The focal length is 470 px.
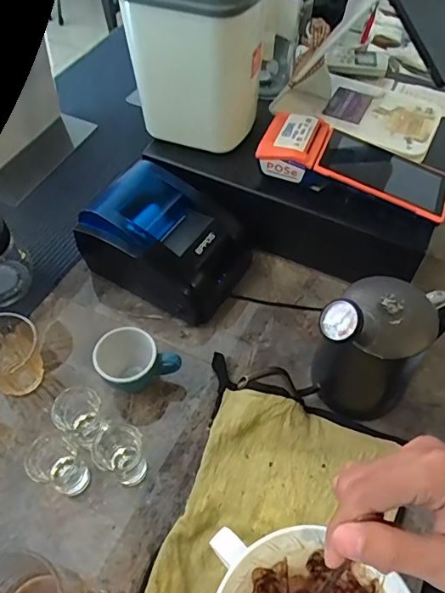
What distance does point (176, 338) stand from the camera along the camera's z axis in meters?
0.560

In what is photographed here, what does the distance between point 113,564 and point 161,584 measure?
50mm

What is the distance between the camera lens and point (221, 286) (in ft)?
1.847

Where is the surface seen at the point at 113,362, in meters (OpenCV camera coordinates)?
(-0.118, 0.072, 0.515)

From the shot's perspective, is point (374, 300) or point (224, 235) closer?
point (374, 300)

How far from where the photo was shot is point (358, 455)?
47.6 centimetres

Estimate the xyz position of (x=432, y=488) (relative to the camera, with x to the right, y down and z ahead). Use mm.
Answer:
(103, 94, 226)

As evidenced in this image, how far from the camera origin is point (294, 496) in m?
0.451

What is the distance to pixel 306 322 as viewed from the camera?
57.1 centimetres

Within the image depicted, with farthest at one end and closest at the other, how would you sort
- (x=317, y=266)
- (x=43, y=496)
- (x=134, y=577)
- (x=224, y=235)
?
(x=317, y=266) → (x=224, y=235) → (x=43, y=496) → (x=134, y=577)

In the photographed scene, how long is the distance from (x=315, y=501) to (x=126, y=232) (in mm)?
342

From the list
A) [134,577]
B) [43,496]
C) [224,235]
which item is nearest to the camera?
[134,577]

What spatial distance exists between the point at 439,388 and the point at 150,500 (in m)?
0.334

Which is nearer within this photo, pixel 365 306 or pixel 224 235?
pixel 365 306

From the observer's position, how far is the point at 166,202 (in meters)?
0.579

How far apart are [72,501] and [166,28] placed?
1.531ft

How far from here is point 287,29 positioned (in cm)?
62.2

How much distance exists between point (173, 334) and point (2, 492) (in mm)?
237

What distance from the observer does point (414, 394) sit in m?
0.517

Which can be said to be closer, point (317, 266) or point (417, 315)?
point (417, 315)

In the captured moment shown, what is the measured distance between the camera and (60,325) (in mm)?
571

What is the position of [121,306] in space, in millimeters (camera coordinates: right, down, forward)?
(-124, 13, 589)

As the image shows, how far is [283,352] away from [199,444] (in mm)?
146
